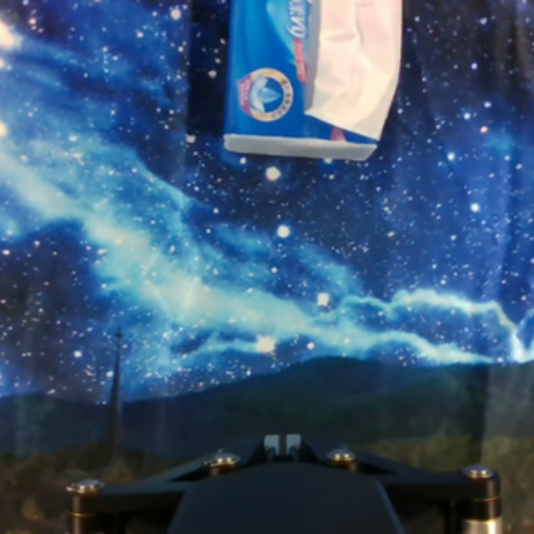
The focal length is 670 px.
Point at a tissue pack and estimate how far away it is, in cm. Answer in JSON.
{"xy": [313, 52], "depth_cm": 39.1}
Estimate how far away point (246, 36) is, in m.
0.394
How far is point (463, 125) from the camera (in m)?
0.451
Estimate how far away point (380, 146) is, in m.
0.447
